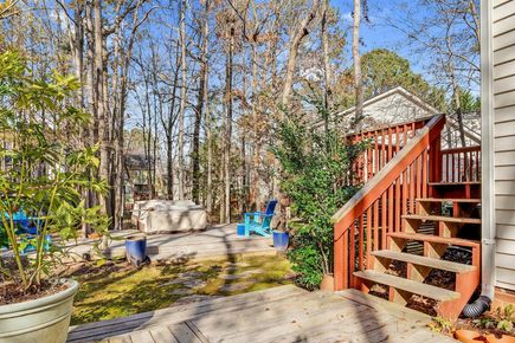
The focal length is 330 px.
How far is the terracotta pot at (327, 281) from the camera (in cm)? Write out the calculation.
Opposite edges: (327, 273), (327, 291)
Actual span ≈ 17.0 cm
Apparent span = 291 − 273 = 18 px
Depth = focal length × actual span ÷ apparent span = 330 × 17.0 ÷ 18 = 311.7 cm
